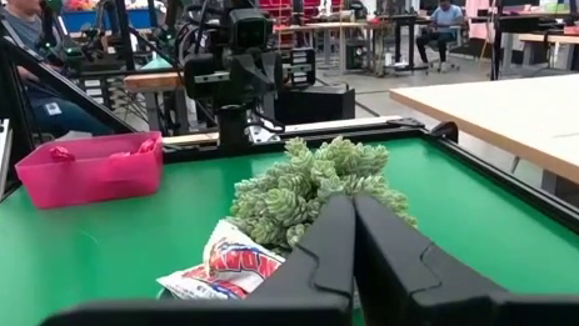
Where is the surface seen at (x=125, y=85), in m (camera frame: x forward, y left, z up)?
(2.079, 0.830, 0.396)

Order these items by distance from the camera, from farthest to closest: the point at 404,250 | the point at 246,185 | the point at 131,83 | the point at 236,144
the point at 131,83 → the point at 236,144 → the point at 246,185 → the point at 404,250

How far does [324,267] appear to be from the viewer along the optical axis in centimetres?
6.6

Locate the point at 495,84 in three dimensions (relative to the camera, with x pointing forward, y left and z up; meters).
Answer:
(1.184, -0.625, 0.238)

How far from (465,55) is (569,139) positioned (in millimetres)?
4652

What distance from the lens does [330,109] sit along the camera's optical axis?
8.678 ft

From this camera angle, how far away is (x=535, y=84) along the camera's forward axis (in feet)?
3.764

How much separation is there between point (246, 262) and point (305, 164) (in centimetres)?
8.9

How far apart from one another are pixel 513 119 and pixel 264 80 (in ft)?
1.836

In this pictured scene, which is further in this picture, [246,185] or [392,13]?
[392,13]

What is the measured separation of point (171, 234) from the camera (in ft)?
1.670

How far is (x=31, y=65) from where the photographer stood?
26.90 inches

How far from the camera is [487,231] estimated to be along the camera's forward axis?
1.469ft

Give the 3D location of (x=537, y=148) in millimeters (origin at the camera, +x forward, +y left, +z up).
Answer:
(628, -399, 24)

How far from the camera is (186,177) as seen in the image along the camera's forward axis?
2.254 feet

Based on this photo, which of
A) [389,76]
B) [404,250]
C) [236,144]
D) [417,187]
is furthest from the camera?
[389,76]

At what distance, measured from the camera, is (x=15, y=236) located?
533 millimetres

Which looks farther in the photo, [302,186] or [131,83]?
[131,83]

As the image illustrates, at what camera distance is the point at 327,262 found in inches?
2.65

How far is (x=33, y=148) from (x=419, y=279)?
804 millimetres

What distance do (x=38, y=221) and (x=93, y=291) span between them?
8.72 inches

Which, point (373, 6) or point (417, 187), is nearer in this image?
point (417, 187)

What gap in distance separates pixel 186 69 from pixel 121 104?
6.609ft
